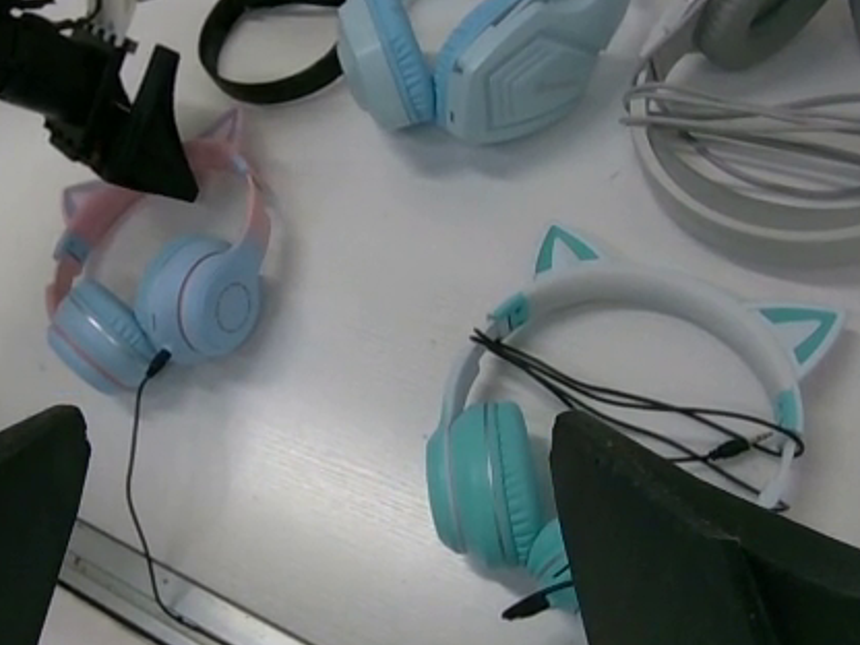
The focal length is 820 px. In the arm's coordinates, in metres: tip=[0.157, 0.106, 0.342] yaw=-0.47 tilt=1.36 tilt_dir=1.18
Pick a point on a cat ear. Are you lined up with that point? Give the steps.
Cat ear: pixel (809, 329)
Going straight down, the gripper lands at: (536, 609)
Error right in the image ≈ 0.149 m
Error up in the image ≈ 0.137 m
Image right, in the arm's axes = (cos(yaw), sin(yaw)) = (cos(-0.47), sin(-0.47)) = (0.892, -0.453)
Image up, in the arm's axes = (-sin(yaw), cos(yaw)) = (0.453, 0.892)
Move = error right × image right + error up × image up = 0.149 × (0.892, -0.453) + 0.137 × (0.453, 0.892) = (0.195, 0.055) m
New position = tip + move = (0.157, 0.106) + (0.195, 0.055) = (0.352, 0.161) m
Length of the move = √(0.195² + 0.055²) = 0.203 m
Lined up (within 0.02 m)? 0.203 ≥ 0.02, so no
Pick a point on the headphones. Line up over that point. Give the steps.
Headphones: pixel (515, 67)
Going straight down, the gripper lands at: (536, 609)
Error right in the image ≈ 0.020 m, ignoring height (the point only appears left of the landing spot because of the viewpoint)
Error up in the image ≈ 0.312 m
Image right, in the arm's axes = (cos(yaw), sin(yaw)) = (cos(-0.47), sin(-0.47)) = (0.892, -0.453)
Image up, in the arm's axes = (-sin(yaw), cos(yaw)) = (0.453, 0.892)
Move = error right × image right + error up × image up = 0.020 × (0.892, -0.453) + 0.312 × (0.453, 0.892) = (0.159, 0.269) m
New position = tip + move = (0.157, 0.106) + (0.159, 0.269) = (0.316, 0.375) m
Length of the move = √(0.159² + 0.269²) = 0.312 m
Lined up already (within 0.02 m)? 0.312 ≥ 0.02, so no
